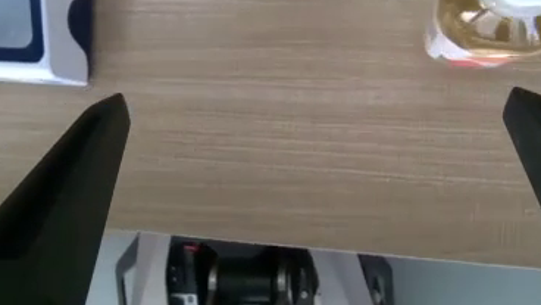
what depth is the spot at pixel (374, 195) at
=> The spot at pixel (374, 195) lies at roughly 14.8 inches from the camera.
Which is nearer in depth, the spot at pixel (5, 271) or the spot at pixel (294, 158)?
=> Of the two, the spot at pixel (5, 271) and the spot at pixel (294, 158), the one nearest the camera is the spot at pixel (5, 271).
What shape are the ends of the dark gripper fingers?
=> They taper to narrow, blunt tips, a bit like wedges.
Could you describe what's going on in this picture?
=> The camera looks down at a table with a wood-grain surface, with two dark gripper fingers reaching in from the left and right sides. A white and dark blue item sits in the top left corner, and a clear container with something golden is in the top right. Beyond the table's edge at the bottom, some black and grey mechanical equipment is visible.
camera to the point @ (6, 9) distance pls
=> In this image, the depth of the point @ (6, 9) is roughly 14.7 inches.
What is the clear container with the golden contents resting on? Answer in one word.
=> Table
